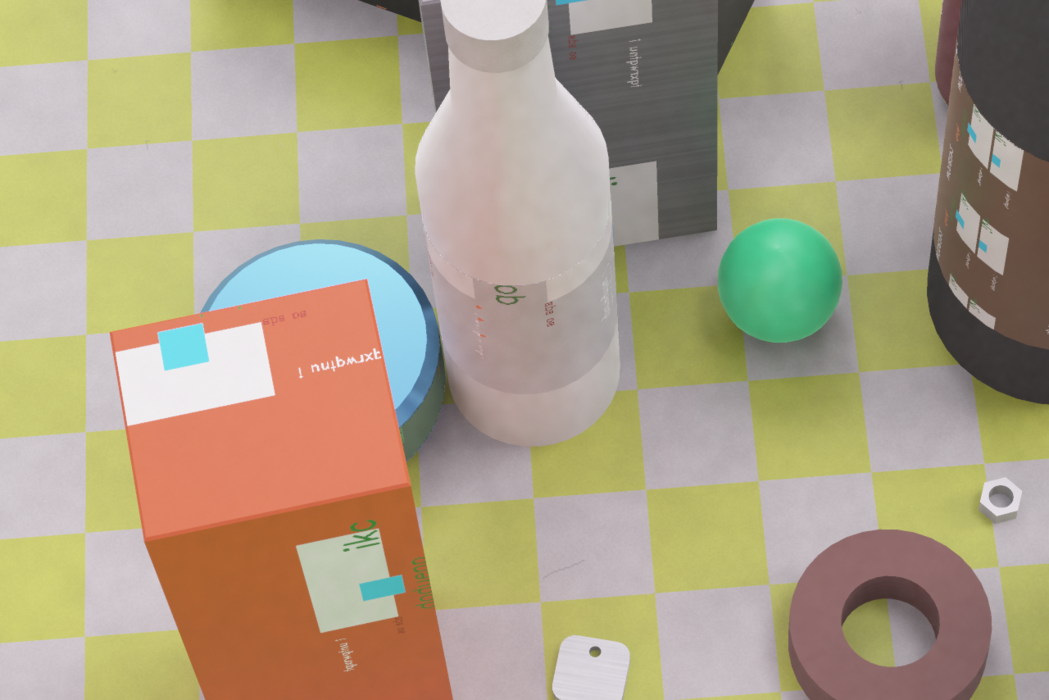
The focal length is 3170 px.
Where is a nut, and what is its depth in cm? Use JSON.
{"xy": [1005, 490], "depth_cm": 106.8}
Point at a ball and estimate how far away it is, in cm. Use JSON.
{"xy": [779, 280], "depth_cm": 106.8}
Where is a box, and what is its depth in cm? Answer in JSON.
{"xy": [281, 500], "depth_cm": 84.5}
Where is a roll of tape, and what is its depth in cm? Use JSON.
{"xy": [901, 579], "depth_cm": 104.0}
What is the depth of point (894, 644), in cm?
104.8
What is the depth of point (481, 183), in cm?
95.1
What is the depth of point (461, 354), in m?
1.047
